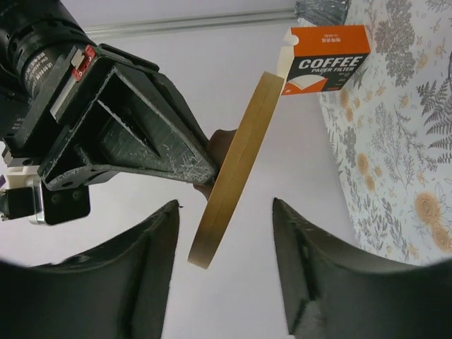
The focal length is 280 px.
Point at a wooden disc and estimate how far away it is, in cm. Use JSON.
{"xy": [248, 138], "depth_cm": 12.4}
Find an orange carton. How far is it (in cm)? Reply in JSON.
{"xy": [322, 56], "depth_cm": 46.6}
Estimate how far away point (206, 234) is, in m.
0.13
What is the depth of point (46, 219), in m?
0.21
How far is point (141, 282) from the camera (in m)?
0.08
